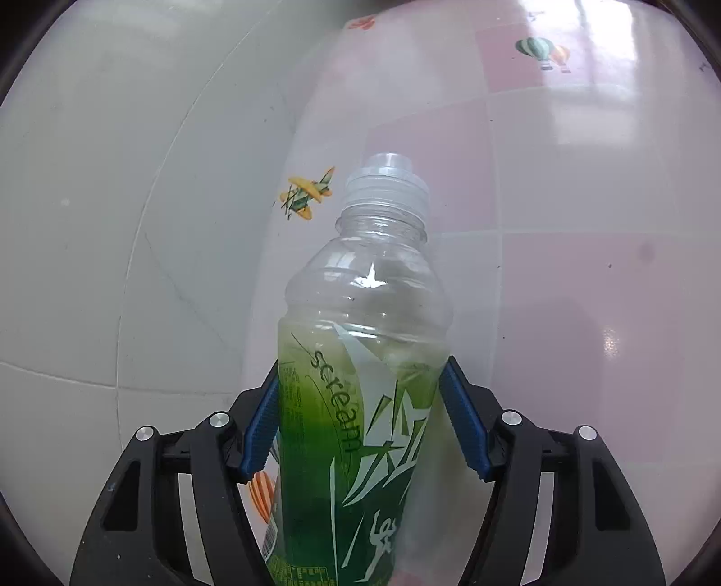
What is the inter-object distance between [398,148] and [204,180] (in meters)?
0.191

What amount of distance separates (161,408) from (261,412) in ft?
0.704

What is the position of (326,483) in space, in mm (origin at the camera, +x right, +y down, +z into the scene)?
(-14, 63, 78)

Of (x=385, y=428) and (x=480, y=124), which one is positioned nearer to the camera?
(x=385, y=428)

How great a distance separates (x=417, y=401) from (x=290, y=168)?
208mm

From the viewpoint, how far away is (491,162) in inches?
4.22

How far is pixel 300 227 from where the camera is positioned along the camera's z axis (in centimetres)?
18.3

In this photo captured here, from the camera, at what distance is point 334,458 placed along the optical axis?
0.081m

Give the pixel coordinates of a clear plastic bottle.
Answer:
[361, 361]

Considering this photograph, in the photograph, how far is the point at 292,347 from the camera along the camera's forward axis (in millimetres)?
94

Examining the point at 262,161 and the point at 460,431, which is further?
the point at 262,161

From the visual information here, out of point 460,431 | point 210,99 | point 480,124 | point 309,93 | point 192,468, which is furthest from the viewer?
point 309,93

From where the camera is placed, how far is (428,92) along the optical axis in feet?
0.449

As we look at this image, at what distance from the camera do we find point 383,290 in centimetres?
9.6

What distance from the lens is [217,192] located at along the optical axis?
227 millimetres

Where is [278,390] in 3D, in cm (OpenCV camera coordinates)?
(-3.4, 3.5, 9.6)

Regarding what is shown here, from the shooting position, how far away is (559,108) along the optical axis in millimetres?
86

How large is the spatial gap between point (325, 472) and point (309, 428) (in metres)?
0.016
